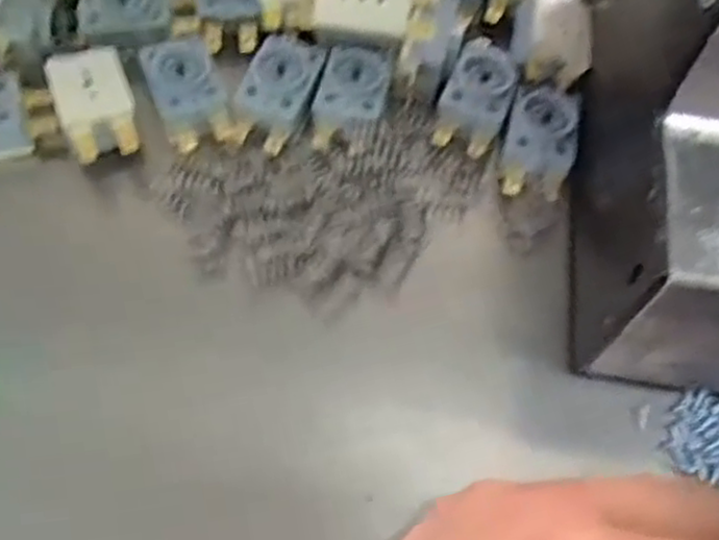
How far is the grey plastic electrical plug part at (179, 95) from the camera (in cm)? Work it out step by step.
Endpoints: (152, 44), (192, 151)
Actual span ~ 4.5 cm
Apparent span = sqrt((192 - 152)**2 + (151 - 44)**2) = 114 px
Focal length ~ 760 px
Distance from the camera = focal length * actual span / apparent span = 760 * 4.5 / 114 = 30.0 cm
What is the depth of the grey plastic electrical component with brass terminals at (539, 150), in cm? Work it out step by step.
Endpoints: (544, 85), (515, 195)
Actual span ~ 4.5 cm
Apparent span = sqrt((544 - 515)**2 + (195 - 85)**2) = 114 px
Distance from the camera = focal length * actual span / apparent span = 760 * 4.5 / 114 = 30.0 cm
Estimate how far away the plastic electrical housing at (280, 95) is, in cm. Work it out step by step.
Endpoints: (284, 34), (240, 143)
Actual span ~ 4.7 cm
Apparent span = sqrt((284 - 240)**2 + (143 - 34)**2) = 118 px
Distance from the camera = focal length * actual span / apparent span = 760 * 4.7 / 118 = 30.3 cm
